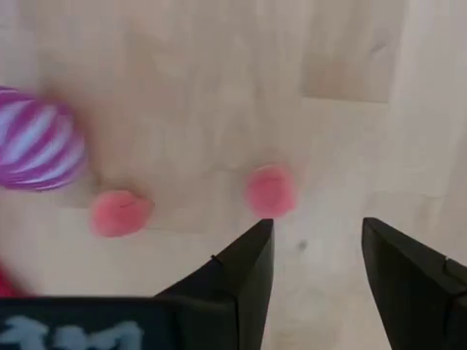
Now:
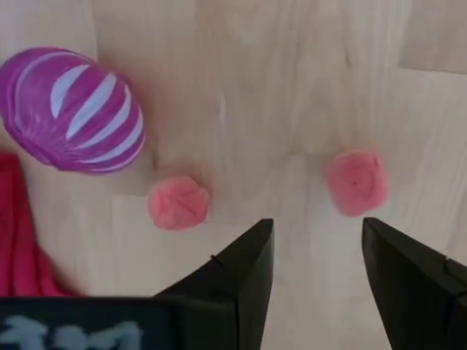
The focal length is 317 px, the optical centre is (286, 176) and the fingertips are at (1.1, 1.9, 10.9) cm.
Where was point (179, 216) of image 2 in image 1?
[120, 225]
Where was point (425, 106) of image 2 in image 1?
[326, 127]
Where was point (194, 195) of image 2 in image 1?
[133, 206]
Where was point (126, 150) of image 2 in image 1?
[67, 170]
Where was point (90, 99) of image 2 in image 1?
[30, 130]
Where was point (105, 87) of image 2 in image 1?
[44, 118]
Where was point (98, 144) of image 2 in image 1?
[40, 166]
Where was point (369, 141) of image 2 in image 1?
[283, 157]
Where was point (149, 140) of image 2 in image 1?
[92, 161]
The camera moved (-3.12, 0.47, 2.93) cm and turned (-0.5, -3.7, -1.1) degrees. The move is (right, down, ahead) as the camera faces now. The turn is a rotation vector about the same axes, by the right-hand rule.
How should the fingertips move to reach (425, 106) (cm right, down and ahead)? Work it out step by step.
In image 1: (326, 127)
Lens distortion: small
Without the rotation = (326, 127) rotated by (0.5, 3.7, 1.1) degrees = (348, 125)
Disparity in x = 348 - 425 = -77 px
Pixels from centre = 348 - 286 = 62 px
Depth = (focal length · move right - pixels from centre · move ahead) / disparity = (317 · (-3.12) - 62 · 2.93) / (-77) = (-989.04 - 181.66) / (-77) = -1170.7 / (-77) = 15.2 cm
Right of the camera = (x - centre x) · depth / focal length = (425 - 286) · 15.2 / 317 = 6.7 cm
Down from the camera = (y - centre y) · depth / focal length = (106 - 176) · 15.2 / 317 = -3.4 cm
From the fingertips = (right, down, depth) - fingertips = (6.7, -3.4, 15.2) - (1.1, 1.9, 10.9) = (5.6, -5.3, 4.3) cm
Is that point where the fingertips would close? no
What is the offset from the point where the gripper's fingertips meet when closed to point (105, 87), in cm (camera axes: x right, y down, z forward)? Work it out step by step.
In image 1: (44, 118)
Lens distortion: small, but the parallax is too slight for a reliable depth
Estimated depth ≈ 11.8 cm
Right of the camera = (x - centre x) · depth / focal length = (105 - 286) · 11.8 / 317 = -6.7 cm
Down from the camera = (y - centre y) · depth / focal length = (87 - 176) · 11.8 / 317 = -3.3 cm
From the fingertips = (right, down, depth) - fingertips = (-6.7, -3.3, 11.8) - (1.1, 1.9, 10.9) = (-7.8, -5.2, 0.9) cm
Is that point where the fingertips would close? no
